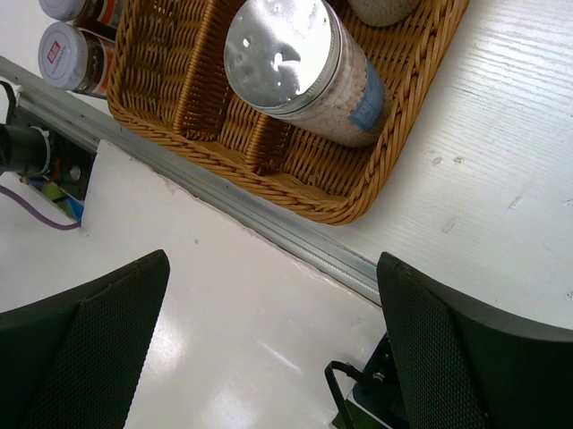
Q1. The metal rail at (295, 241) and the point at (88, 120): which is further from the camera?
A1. The point at (88, 120)

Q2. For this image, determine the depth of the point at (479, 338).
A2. 70 mm

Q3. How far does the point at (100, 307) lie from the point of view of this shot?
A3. 96 mm

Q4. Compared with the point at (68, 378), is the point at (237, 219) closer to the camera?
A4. No

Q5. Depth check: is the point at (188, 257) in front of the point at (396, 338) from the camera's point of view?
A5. No

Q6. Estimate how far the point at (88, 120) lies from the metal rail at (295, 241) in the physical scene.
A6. 337 mm

